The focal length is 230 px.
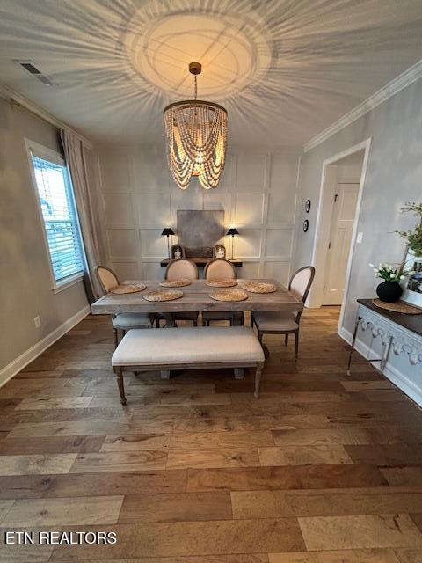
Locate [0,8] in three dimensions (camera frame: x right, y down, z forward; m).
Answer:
(-1.18, -1.52, 1.28)

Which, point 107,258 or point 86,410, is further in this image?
point 107,258

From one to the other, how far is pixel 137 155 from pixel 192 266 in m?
2.39

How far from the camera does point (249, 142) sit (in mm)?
3566

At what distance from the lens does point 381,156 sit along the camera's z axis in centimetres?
222

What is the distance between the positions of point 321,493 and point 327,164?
358 cm

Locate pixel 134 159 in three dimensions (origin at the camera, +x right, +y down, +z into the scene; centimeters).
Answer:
(-131, -207, 390)

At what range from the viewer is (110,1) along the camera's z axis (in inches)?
49.1

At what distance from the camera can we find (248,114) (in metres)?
2.61

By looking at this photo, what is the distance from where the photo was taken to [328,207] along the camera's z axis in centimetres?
339

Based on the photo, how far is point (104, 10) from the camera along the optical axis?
1304mm

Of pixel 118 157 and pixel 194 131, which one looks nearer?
pixel 194 131

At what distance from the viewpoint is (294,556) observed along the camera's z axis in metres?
1.02

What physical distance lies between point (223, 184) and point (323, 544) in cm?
416

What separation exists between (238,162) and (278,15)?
266 cm

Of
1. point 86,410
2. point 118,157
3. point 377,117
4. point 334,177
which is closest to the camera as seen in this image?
point 86,410

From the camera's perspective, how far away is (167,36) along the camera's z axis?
147cm

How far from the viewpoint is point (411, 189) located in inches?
76.1

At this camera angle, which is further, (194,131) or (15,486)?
(194,131)

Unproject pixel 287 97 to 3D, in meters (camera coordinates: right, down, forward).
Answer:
(0.74, -1.77, 2.21)

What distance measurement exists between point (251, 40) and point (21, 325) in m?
3.09

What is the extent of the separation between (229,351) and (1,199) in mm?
2485

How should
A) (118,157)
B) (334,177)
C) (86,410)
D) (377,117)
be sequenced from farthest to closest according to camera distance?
(118,157), (334,177), (377,117), (86,410)
